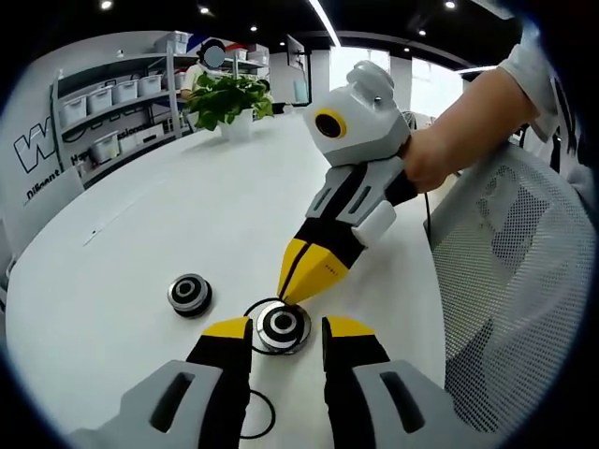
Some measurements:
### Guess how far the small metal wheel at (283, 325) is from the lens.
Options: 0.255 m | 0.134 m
0.134 m

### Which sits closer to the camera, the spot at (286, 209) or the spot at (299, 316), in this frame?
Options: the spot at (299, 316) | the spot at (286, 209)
the spot at (299, 316)

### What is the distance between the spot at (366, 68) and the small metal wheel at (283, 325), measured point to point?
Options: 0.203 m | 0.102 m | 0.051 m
0.203 m

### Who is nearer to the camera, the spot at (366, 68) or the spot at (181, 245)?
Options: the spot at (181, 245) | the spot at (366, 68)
the spot at (366, 68)

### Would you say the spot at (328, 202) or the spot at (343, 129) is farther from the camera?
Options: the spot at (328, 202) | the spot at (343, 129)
the spot at (328, 202)

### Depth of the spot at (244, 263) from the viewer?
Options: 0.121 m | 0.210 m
0.210 m

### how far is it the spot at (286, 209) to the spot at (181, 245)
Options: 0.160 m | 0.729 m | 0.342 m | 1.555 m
0.160 m

